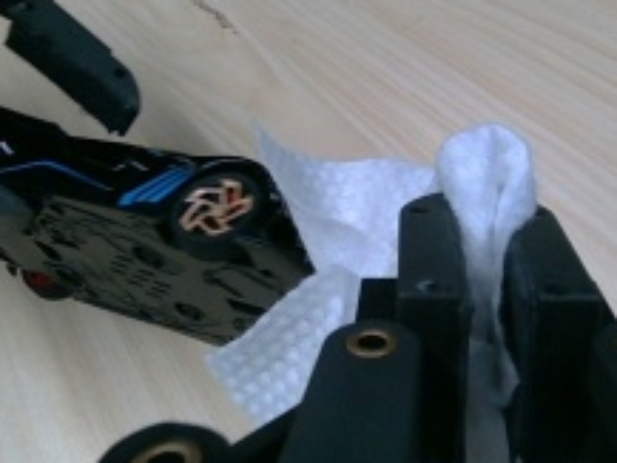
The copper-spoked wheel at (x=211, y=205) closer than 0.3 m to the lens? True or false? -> true
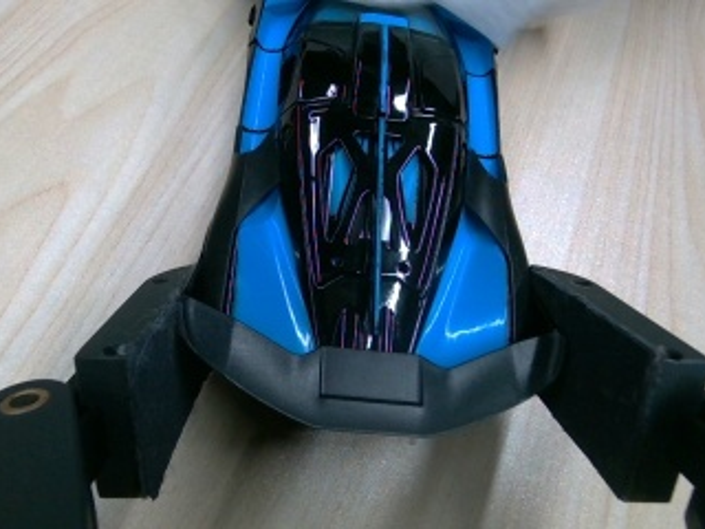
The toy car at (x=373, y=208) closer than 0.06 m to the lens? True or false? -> false
